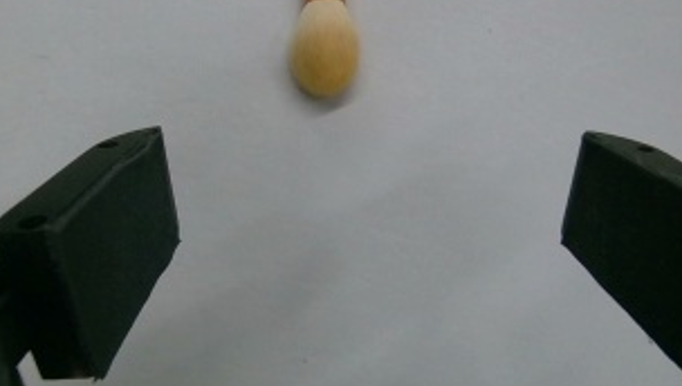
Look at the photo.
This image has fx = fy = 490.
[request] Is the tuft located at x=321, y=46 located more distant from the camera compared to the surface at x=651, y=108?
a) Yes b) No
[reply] b
